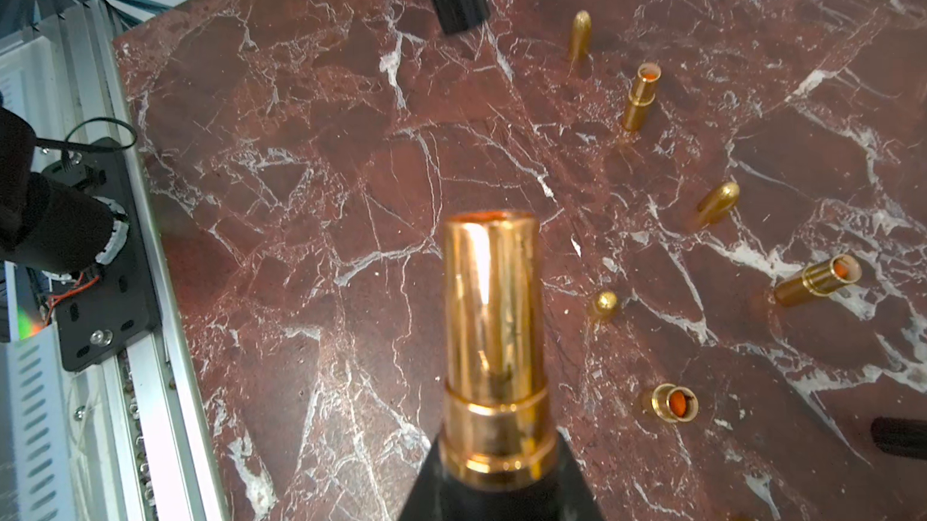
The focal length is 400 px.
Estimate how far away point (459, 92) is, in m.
0.38
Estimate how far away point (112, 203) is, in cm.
35.3
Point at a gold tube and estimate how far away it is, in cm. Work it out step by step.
Location: (823, 277)
Endpoints: (774, 296), (859, 266)
Span in pixels = √((859 - 774)² + (296 - 266)²) = 90 px
Actual span ≈ 5.5 cm
Distance from the camera = focal length · actual span / span in pixels = 400 · 5.5 / 90 = 24.4 cm
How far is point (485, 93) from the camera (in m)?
0.38
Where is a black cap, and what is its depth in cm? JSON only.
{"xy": [903, 437], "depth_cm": 23.3}
